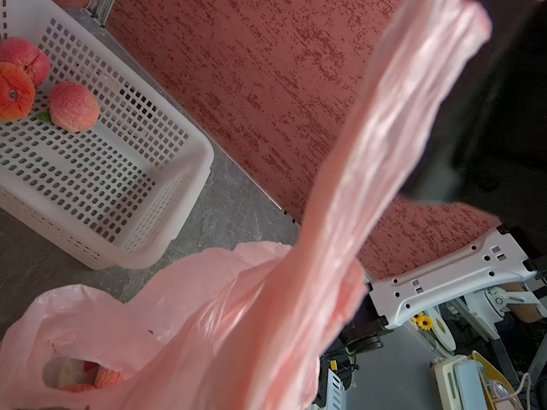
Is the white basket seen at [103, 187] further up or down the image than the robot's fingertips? up
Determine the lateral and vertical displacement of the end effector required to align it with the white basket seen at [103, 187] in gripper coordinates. 20.5 cm left and 11.6 cm down
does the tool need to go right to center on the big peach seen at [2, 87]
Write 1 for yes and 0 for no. 0
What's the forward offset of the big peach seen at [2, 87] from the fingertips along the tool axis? approximately 30.6 cm
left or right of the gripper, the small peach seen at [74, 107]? left
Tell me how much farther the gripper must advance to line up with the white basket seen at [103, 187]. approximately 32.6 cm
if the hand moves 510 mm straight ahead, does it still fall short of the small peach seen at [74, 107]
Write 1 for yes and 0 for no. 0
